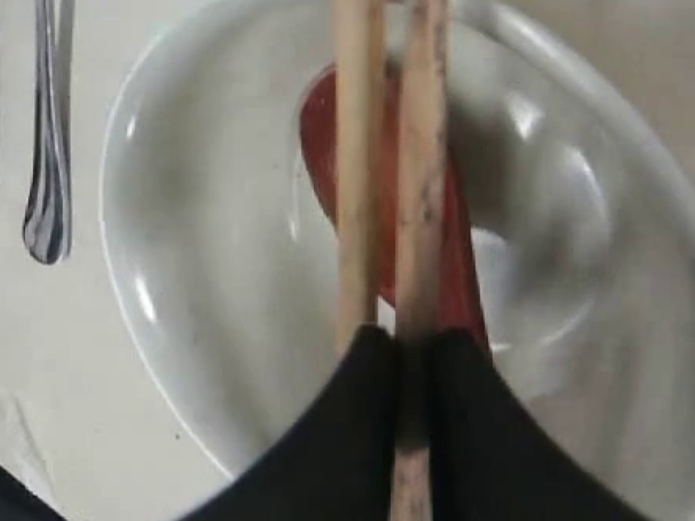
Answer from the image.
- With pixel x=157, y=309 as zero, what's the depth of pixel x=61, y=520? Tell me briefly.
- About 225 mm further away.
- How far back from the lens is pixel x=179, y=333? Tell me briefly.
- Looks like 182 mm.
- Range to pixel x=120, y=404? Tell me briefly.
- 304 mm or so.
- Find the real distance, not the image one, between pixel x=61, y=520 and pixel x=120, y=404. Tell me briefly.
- Close to 135 mm.
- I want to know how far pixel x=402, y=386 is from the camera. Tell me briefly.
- Looks like 116 mm.
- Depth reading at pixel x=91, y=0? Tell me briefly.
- Roughly 217 mm.
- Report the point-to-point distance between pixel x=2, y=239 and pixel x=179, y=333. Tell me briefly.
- They're about 145 mm apart.
